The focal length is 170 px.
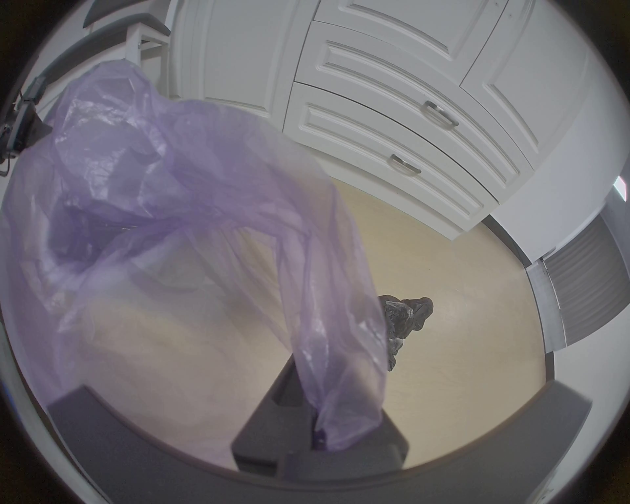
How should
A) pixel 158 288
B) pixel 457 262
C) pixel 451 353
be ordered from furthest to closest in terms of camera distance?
pixel 457 262 → pixel 451 353 → pixel 158 288

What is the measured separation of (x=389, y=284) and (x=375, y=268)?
5.5 cm

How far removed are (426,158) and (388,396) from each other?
619mm

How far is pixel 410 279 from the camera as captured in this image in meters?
0.439

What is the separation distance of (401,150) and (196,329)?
2.156 feet

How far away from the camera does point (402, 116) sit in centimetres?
34.9

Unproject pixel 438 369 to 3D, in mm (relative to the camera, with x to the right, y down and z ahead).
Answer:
(313, 295, 317)

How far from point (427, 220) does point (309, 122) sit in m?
0.554

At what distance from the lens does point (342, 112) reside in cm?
39.1

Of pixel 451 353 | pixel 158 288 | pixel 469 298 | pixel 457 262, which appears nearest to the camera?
pixel 158 288

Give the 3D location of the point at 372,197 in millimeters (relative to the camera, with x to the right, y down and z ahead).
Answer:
(212, -203, 591)

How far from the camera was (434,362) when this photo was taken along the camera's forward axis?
0.325m

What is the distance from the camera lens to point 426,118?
329 millimetres

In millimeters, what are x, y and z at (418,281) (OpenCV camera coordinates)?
(299, 84, 443)

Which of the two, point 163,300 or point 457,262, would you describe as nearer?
point 163,300

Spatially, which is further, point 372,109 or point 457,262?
point 457,262

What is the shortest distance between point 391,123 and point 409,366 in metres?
0.612

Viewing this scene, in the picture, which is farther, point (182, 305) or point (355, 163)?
point (355, 163)

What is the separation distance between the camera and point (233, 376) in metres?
0.220

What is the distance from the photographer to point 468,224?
523 mm

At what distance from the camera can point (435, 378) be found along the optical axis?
0.990 feet

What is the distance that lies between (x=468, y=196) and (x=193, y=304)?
0.802 meters

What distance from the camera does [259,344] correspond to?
0.856 ft
